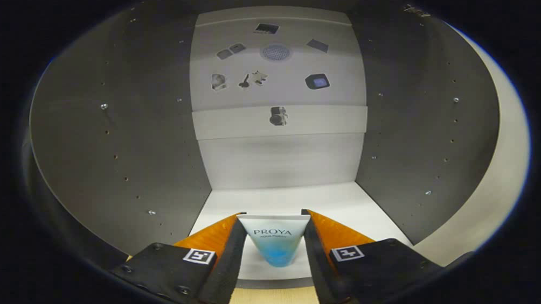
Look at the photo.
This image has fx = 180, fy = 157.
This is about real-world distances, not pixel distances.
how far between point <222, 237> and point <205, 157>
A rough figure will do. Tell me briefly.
Straight line: 32 centimetres.
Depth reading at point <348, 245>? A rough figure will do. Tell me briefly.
Estimated at 8 centimetres.
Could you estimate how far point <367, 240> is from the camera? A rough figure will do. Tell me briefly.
Approximately 9 centimetres.
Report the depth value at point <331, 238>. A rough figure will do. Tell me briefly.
Somewhere near 10 centimetres.
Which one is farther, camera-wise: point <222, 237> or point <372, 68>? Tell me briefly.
The more distant is point <372, 68>.
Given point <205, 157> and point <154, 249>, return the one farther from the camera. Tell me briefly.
Point <205, 157> is farther.
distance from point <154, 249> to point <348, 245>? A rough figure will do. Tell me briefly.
Roughly 11 centimetres.
